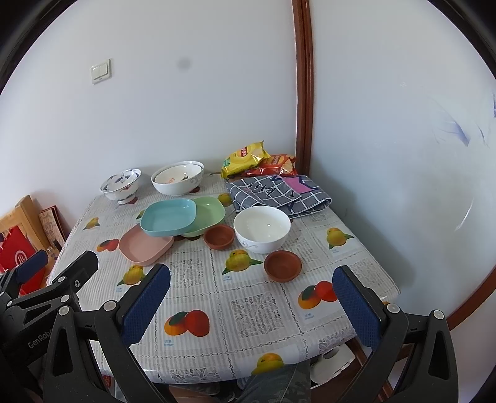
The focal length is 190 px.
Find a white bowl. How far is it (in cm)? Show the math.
Pixel: (262, 228)
Edge pixels: (234, 229), (289, 229)
Size in the image = 289 - 234 = 55 px
Physical size: about 11.7 cm
Depth = focal length * physical size / size in the image = 190 * 11.7 / 55 = 40.4 cm
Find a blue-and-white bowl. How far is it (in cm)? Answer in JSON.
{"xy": [121, 193], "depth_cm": 54.2}
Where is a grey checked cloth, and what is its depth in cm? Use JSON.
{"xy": [297, 195], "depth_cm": 54.3}
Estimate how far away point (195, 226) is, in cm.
47.4
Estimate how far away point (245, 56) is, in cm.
55.6
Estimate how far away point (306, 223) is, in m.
0.492
